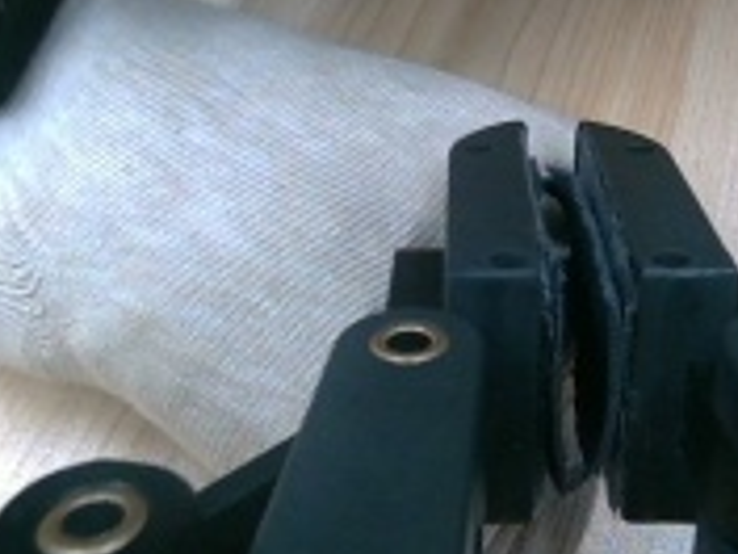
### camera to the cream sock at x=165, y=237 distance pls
10.0 cm.

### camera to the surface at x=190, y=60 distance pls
10.5 cm.

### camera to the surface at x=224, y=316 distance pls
9.8 cm.

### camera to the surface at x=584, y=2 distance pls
15.1 cm.

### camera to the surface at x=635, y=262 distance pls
7.6 cm.

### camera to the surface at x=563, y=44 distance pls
14.6 cm.

